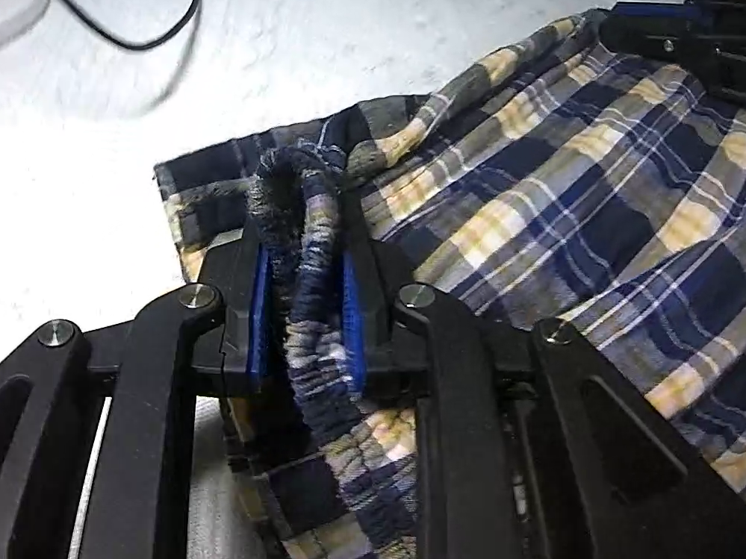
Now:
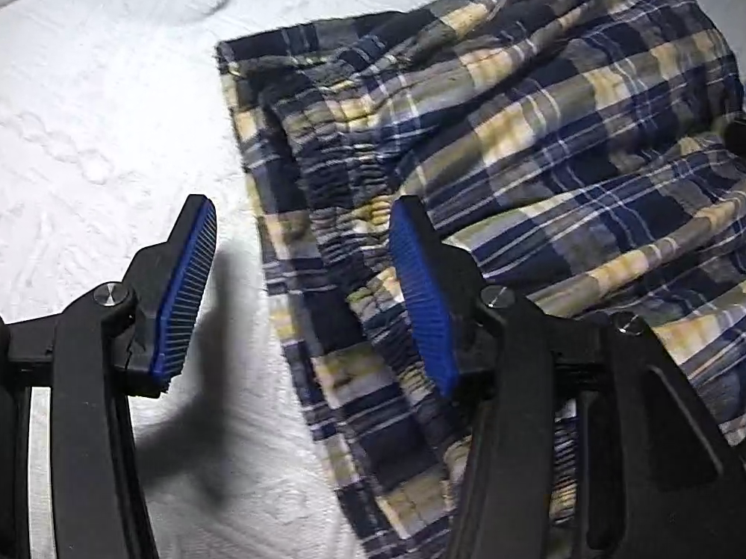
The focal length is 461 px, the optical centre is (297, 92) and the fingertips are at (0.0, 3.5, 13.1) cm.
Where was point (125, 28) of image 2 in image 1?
[60, 126]
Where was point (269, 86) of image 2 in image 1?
[222, 218]
